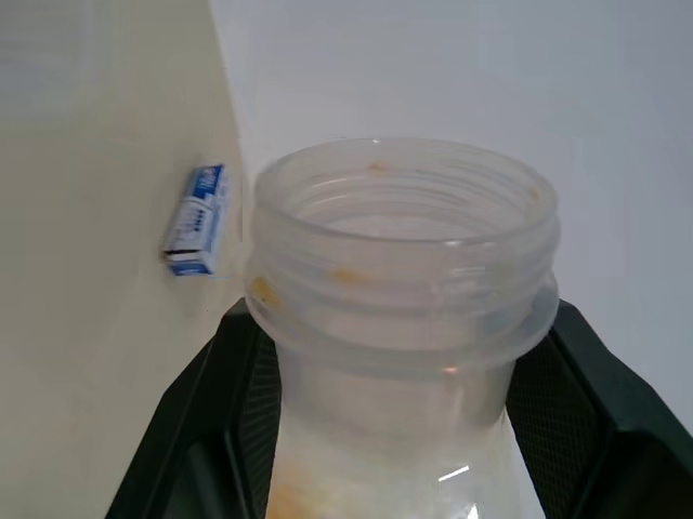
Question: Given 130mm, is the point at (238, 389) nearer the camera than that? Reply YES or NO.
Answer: YES.

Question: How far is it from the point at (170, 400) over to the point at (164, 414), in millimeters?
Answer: They're about 2mm apart.

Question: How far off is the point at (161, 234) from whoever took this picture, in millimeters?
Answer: 362mm.

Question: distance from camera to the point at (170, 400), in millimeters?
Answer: I'd say 63mm.

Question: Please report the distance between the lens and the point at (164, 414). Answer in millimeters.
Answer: 61mm.

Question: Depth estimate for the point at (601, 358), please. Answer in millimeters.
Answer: The point at (601, 358) sits about 66mm away.

